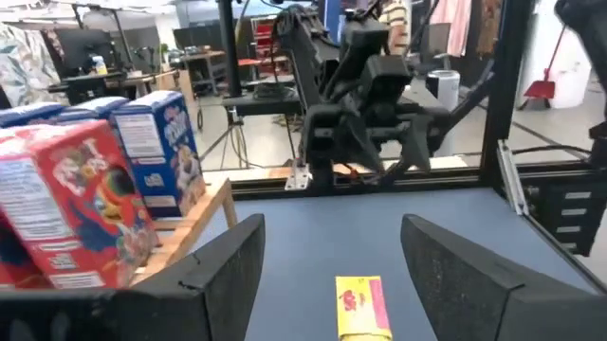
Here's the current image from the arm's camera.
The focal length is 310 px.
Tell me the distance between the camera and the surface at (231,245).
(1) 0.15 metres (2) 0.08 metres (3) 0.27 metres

(2)

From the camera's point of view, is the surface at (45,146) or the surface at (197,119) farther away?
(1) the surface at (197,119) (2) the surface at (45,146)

(1)

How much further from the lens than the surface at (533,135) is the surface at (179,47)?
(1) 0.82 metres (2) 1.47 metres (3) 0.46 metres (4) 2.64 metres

(2)

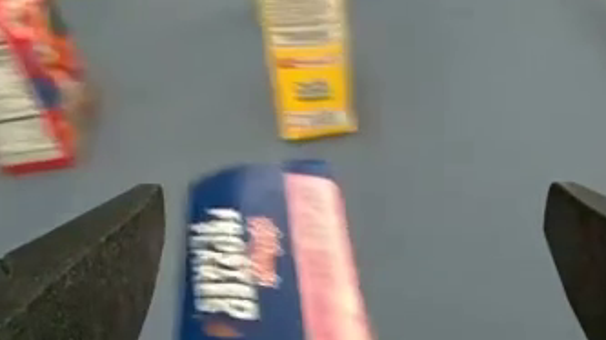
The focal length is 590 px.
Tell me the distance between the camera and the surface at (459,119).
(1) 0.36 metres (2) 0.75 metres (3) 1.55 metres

(1)

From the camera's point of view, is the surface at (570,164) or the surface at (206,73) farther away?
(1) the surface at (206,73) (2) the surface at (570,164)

(1)

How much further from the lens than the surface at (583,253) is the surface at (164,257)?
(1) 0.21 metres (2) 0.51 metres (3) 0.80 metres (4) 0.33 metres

(1)

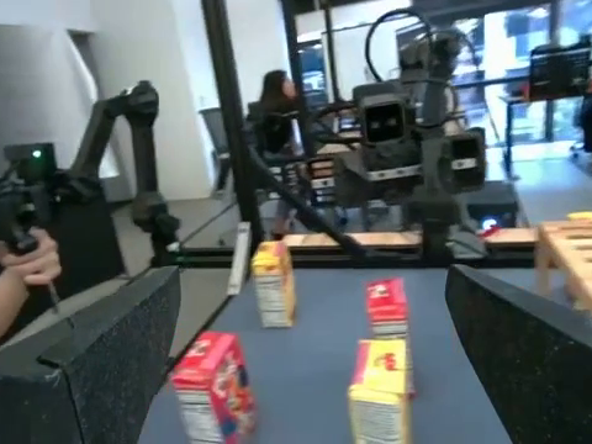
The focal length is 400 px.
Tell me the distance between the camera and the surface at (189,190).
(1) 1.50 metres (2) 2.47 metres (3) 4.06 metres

(3)

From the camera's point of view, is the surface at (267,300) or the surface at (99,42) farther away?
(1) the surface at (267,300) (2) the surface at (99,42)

(2)

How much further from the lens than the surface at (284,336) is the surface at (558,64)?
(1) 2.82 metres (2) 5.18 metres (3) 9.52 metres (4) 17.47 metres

(1)

